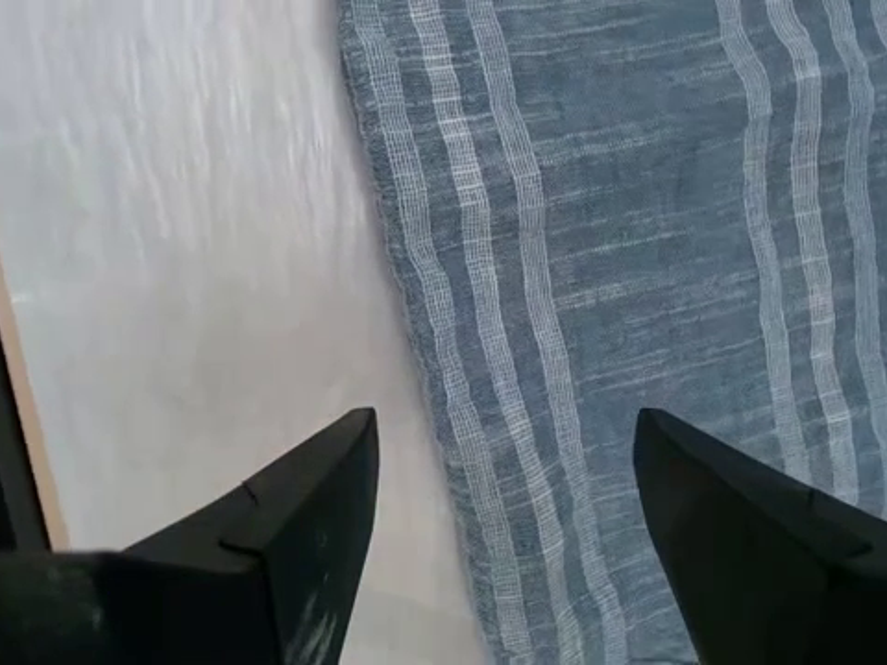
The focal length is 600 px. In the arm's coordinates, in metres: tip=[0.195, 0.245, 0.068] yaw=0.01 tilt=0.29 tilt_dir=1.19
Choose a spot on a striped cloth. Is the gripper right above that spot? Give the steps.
Striped cloth: pixel (703, 183)
Going straight down, the gripper lands at: (463, 379)
Error right in the image ≈ 0.071 m
Error up in the image ≈ 0.056 m
Image right, in the arm's axes = (cos(yaw), sin(yaw)) = (cos(0.01), sin(0.01)) = (1.000, 0.010)
Image up, in the arm's axes = (-sin(yaw), cos(yaw)) = (-0.010, 1.000)
Move = error right × image right + error up × image up = 0.071 × (1.000, 0.010) + 0.056 × (-0.010, 1.000) = (0.070, 0.057) m
Target = tip + move = (0.195, 0.245) + (0.070, 0.057) = (0.265, 0.302) m
Distance to move = √(0.070² + 0.057²) = 0.090 m
Lined up (within 0.02 m)? 0.090 ≥ 0.02, so no
